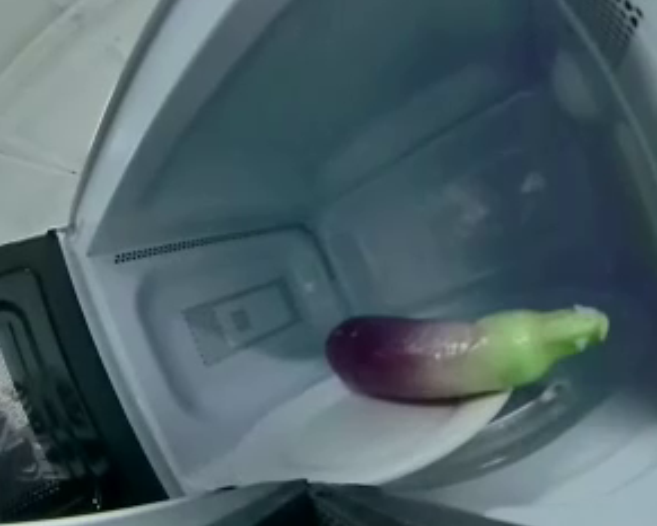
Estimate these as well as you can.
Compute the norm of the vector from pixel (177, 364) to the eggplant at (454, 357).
0.198 metres
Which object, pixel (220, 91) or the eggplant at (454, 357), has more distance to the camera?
the eggplant at (454, 357)
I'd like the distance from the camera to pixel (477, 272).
0.324 metres
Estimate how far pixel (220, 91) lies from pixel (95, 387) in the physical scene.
0.199 metres
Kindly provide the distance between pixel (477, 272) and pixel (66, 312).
0.351 metres
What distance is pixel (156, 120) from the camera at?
0.127 metres
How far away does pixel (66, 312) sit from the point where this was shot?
0.194 metres
